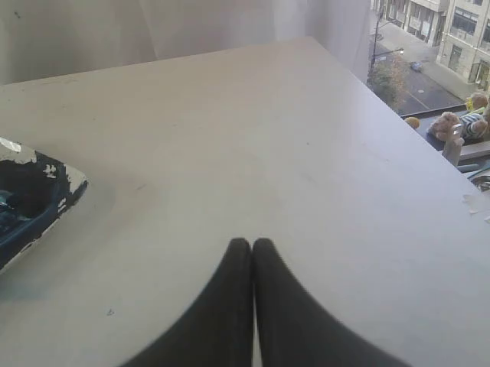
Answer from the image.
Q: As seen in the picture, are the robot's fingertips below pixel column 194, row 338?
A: no
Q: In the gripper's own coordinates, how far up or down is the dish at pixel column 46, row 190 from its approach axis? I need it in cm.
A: 8.6 centimeters down
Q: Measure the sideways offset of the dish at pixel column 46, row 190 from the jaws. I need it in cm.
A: 20.3 centimeters left
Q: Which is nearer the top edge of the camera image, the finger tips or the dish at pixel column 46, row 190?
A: the dish at pixel column 46, row 190
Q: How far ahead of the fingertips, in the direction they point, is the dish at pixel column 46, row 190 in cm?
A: 26.1 centimeters
